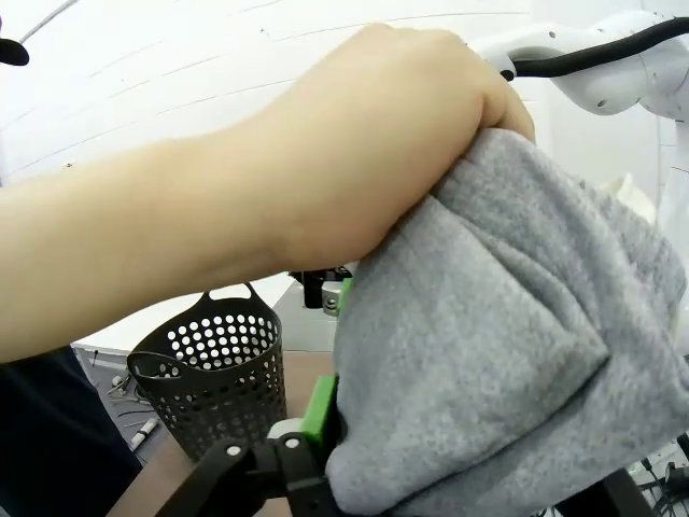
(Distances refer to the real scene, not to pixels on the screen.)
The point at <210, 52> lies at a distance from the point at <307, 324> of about 1.42 meters.
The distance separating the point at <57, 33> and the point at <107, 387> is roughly 2.38 meters.
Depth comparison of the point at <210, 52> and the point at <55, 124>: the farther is the point at <55, 124>.
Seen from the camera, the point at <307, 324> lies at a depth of 1.92 meters.
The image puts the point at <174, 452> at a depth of 0.57 meters.
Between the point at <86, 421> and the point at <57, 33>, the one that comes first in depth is the point at <86, 421>.
